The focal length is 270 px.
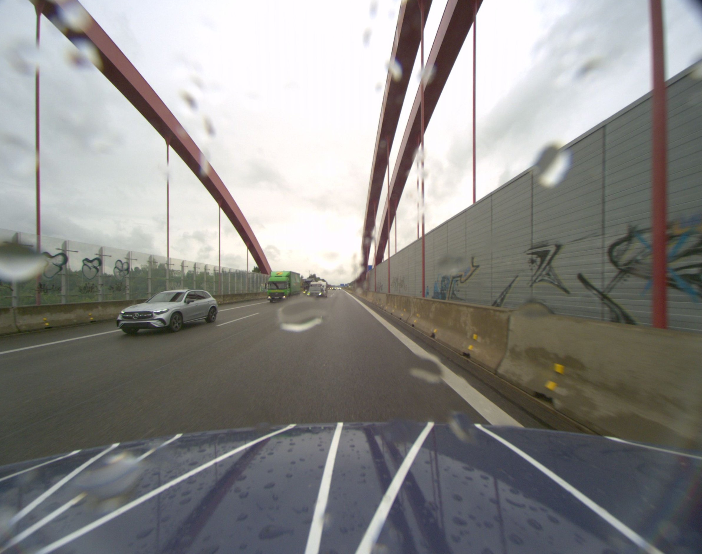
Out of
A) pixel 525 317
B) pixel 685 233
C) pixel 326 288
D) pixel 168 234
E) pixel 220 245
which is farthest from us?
pixel 326 288

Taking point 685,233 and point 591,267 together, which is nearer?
point 685,233

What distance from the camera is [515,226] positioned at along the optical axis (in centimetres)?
822

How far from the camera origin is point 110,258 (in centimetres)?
1527

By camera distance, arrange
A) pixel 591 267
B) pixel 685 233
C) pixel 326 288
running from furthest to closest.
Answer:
pixel 326 288 > pixel 591 267 > pixel 685 233

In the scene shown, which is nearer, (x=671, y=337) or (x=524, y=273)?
(x=671, y=337)

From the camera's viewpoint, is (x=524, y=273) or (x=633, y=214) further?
(x=524, y=273)

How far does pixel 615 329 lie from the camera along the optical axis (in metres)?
5.20

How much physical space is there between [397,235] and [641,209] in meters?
29.0

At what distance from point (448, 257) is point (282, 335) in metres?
8.79

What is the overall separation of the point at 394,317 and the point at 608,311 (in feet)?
24.9

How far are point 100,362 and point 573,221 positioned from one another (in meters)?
11.5

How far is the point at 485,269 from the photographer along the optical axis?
32.2ft

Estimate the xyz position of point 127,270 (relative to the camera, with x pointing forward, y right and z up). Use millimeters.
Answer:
(16602, -14303, 416)

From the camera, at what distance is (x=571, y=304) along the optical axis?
20.3 feet

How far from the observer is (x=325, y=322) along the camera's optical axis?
41.3 feet

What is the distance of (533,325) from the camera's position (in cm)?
750

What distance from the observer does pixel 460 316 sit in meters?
5.84

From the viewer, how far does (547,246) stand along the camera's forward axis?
275 inches

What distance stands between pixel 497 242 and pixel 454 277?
3515 mm

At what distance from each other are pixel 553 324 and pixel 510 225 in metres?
3.25

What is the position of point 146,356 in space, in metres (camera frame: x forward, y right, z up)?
(6.75, -5.40, -2.09)

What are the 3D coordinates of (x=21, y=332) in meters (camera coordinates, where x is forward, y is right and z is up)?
(9.86, -12.86, -2.15)
